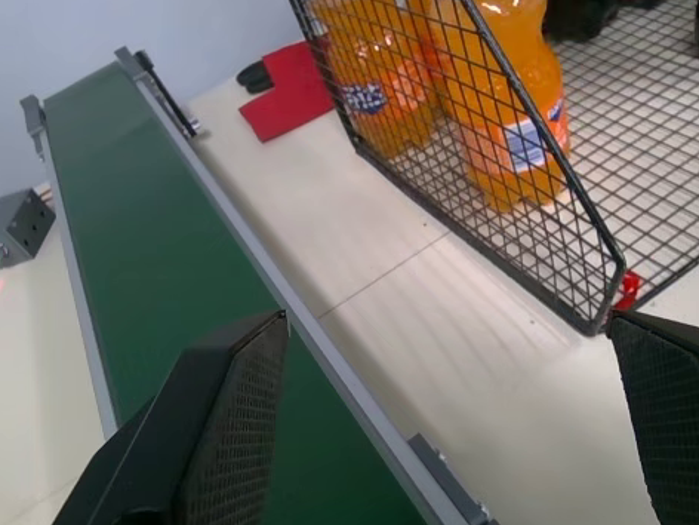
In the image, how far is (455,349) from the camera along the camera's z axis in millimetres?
296

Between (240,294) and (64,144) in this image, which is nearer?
(240,294)

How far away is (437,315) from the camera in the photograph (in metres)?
0.316

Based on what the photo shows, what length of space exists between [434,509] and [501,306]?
0.159 metres

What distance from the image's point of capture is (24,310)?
46.2 centimetres

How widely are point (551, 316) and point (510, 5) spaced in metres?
0.153

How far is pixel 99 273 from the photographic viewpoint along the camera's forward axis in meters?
0.316

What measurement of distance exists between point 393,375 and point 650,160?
20.1 cm

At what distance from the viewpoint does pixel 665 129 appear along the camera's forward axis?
351mm

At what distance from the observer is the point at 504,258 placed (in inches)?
12.69

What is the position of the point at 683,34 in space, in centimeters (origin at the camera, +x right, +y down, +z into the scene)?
(24.4, -16.7, 41.1)

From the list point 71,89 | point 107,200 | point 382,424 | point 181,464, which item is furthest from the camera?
point 71,89

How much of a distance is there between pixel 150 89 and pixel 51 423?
0.289 m

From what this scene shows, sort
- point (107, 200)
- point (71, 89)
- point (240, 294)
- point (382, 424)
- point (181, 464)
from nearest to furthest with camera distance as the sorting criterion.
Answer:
point (181, 464) < point (382, 424) < point (240, 294) < point (107, 200) < point (71, 89)

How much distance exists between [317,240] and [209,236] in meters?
0.100

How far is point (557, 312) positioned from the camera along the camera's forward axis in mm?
287

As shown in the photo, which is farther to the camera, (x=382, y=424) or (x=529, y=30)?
(x=529, y=30)

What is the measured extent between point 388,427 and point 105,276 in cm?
18.9

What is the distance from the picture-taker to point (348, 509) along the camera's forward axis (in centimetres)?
17.5

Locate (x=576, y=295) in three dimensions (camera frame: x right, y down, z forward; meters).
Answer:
(0.115, 0.017, 0.288)

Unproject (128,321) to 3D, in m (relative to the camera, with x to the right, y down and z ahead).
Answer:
(-0.101, 0.027, 0.276)

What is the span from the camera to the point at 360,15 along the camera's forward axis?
346 millimetres

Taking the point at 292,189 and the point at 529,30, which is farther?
the point at 292,189
